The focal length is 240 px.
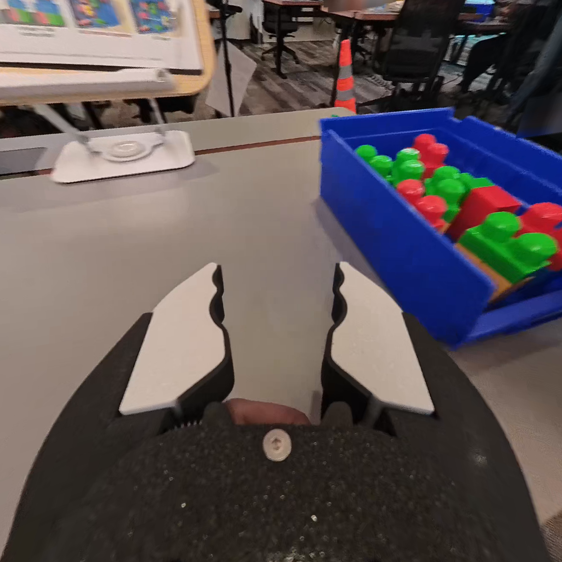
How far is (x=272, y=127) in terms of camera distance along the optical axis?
541 millimetres

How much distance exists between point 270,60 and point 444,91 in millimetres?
3021

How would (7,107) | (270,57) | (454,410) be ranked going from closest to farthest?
(454,410), (7,107), (270,57)

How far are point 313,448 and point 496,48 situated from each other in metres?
4.169

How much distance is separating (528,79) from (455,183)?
6.937 feet

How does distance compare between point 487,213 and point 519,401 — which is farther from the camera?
point 487,213

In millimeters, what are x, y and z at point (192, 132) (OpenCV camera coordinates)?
(-194, -326, 516)

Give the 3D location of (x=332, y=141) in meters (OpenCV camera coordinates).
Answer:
(0.062, -0.168, 0.284)

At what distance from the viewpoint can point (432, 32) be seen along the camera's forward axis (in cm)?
190.3

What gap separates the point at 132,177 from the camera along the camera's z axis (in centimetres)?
39.5

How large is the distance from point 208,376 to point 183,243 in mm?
269

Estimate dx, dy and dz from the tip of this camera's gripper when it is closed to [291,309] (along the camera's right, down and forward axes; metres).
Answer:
(0.012, 0.040, 0.103)

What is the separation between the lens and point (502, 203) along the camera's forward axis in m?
0.259

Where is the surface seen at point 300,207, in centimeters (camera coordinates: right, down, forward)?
(2.9, -11.1, 35.7)

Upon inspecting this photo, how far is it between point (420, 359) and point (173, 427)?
73 mm

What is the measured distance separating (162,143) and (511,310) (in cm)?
58.6

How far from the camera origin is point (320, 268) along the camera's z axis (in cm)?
28.2

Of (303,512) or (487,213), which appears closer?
(303,512)

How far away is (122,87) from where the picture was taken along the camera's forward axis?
30.0 cm

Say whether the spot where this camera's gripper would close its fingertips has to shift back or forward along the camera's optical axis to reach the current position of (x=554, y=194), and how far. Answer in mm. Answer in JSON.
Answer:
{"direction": "forward", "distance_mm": 113}

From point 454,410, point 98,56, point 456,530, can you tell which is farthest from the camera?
point 98,56

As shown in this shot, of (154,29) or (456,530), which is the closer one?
(456,530)

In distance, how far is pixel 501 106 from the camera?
2.833m

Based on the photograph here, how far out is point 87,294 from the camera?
9.89 inches

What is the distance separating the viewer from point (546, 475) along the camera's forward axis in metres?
0.166

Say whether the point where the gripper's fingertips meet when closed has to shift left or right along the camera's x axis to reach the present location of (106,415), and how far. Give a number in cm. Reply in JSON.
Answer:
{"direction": "left", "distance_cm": 4.2}

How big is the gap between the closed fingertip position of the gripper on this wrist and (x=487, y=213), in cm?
27.2
